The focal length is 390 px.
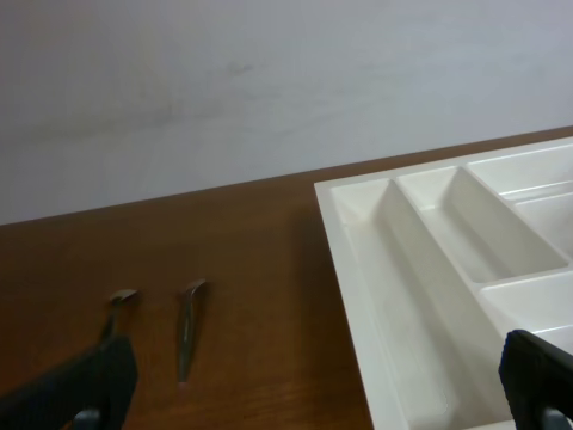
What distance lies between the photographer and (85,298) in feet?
1.403

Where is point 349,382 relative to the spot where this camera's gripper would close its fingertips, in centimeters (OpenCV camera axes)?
(3.7, 8.6, 17.9)

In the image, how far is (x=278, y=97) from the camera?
560mm

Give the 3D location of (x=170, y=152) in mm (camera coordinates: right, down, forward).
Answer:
(-170, -92, 589)

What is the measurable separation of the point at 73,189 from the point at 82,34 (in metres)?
0.221

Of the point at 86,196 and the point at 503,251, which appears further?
the point at 86,196

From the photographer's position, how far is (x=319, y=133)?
58.6 cm

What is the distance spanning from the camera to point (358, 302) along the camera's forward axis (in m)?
0.279

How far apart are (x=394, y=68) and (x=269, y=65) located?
0.180 metres

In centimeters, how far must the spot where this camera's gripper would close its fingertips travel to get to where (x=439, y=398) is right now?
20.3

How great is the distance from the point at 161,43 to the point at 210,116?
110 mm

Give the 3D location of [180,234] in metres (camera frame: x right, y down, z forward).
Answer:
(-0.133, 0.025, 0.507)

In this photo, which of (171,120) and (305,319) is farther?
(171,120)

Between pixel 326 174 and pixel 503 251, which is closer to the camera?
pixel 503 251

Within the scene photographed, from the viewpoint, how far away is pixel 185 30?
1.698ft

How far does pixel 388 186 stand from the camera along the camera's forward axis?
1.439 ft

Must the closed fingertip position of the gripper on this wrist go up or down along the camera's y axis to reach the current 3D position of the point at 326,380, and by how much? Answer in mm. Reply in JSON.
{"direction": "down", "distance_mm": 86}

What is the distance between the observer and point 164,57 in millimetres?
532

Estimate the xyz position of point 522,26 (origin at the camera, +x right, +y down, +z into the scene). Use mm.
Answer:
(340, -272, 527)

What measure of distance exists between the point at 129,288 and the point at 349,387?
0.871 feet

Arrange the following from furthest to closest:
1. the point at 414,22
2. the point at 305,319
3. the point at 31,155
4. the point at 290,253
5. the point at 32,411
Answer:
the point at 31,155, the point at 414,22, the point at 290,253, the point at 305,319, the point at 32,411

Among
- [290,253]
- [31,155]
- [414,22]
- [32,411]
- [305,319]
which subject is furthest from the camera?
[31,155]

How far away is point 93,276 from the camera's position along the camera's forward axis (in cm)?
46.2

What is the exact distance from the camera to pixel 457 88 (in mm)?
563

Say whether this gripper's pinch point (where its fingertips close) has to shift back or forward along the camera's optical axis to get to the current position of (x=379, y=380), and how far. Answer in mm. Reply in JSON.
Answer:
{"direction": "forward", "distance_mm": 125}

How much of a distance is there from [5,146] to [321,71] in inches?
18.02

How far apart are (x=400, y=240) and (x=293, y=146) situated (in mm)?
256
